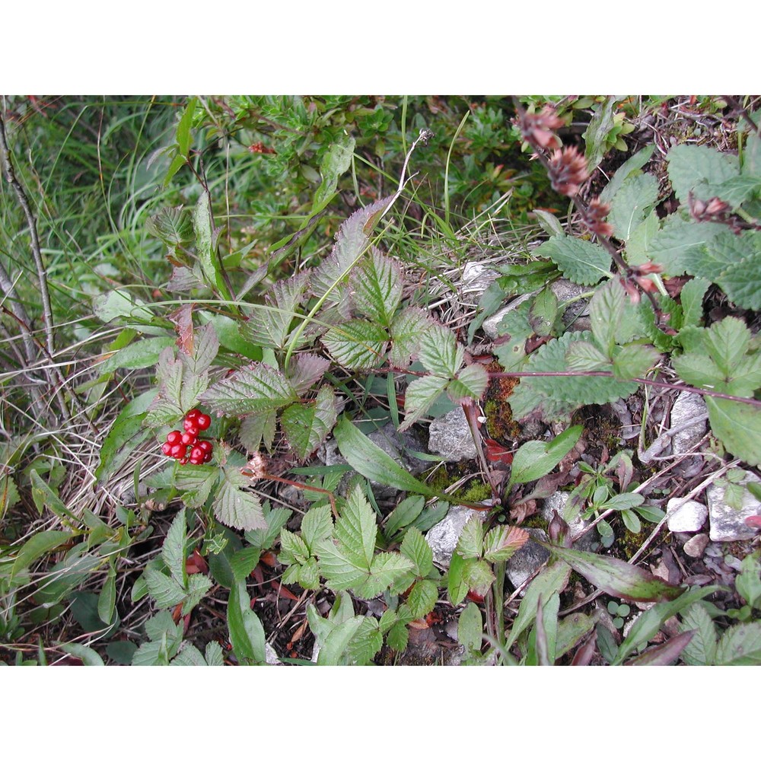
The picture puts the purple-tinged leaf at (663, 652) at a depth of 0.50m.
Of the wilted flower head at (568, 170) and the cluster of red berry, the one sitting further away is the cluster of red berry.
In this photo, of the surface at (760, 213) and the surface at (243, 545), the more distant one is the surface at (243, 545).
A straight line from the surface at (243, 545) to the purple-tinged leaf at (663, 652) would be 0.28m long.
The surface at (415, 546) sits 0.56m from the camera.
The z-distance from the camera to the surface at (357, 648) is 0.55m.
